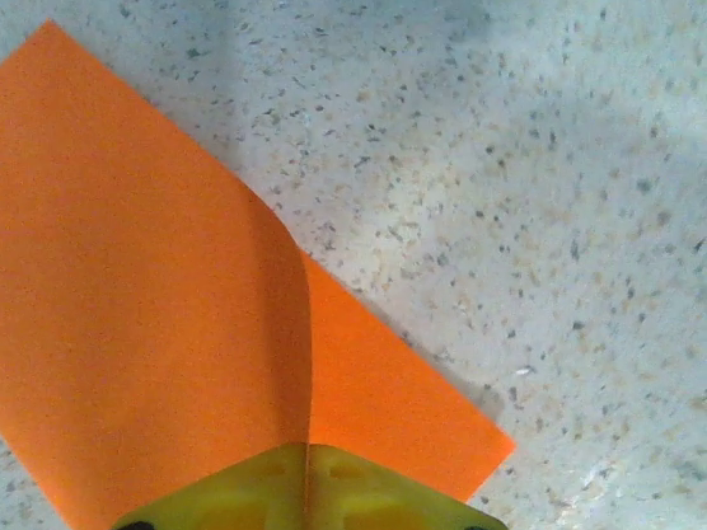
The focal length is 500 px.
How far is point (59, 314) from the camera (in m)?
0.142
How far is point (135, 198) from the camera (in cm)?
14.8
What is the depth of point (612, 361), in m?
0.131
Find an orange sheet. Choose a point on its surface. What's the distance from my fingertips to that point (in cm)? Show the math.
Where the fingertips would meet: at (306, 473), depth ≈ 9.3 cm
Orange sheet: at (126, 310), depth ≈ 14.1 cm
Ahead = object depth − fingertip depth = 14.1 − 9.3 = 4.8 cm
Right of the fingertips ≈ -5.1 cm
Down from the fingertips ≈ -2.9 cm
Total distance = √(ahead² + right² + down²) = √(4.8² + (-5.1)² + (-2.9)²) = 7.6 cm
